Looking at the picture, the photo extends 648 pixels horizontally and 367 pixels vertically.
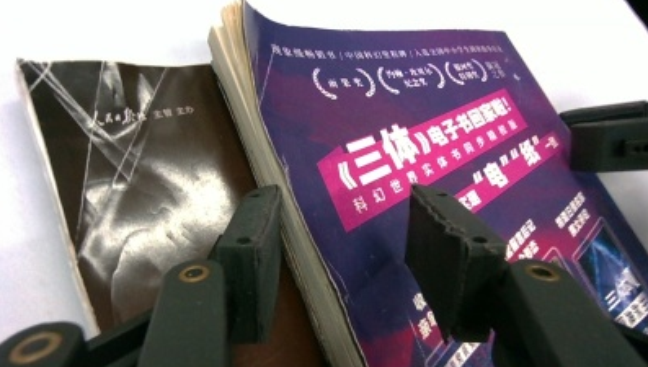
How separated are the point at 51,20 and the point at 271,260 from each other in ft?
0.392

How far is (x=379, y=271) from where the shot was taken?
0.356ft

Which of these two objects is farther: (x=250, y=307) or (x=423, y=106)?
(x=423, y=106)

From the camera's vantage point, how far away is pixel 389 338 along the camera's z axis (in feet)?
0.336

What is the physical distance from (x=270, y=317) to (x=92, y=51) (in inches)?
4.47

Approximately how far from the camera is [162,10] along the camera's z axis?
0.142 meters

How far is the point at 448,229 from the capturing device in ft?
0.241

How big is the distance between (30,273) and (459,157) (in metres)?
0.150

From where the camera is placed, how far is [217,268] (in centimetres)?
6.5

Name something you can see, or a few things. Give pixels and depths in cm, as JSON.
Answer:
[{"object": "dark book", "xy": [133, 180], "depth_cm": 10.1}]

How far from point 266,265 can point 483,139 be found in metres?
0.128

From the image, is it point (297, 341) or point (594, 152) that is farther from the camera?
point (594, 152)

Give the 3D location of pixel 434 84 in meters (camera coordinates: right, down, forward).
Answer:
(0.050, -0.045, 0.162)

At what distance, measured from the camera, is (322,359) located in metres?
0.105

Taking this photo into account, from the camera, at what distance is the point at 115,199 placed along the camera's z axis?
97 mm

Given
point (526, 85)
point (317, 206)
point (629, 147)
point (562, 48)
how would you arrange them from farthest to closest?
point (562, 48)
point (526, 85)
point (629, 147)
point (317, 206)

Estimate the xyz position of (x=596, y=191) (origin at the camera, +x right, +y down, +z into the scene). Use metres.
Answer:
(0.142, 0.004, 0.186)

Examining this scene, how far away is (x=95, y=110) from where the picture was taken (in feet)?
0.338
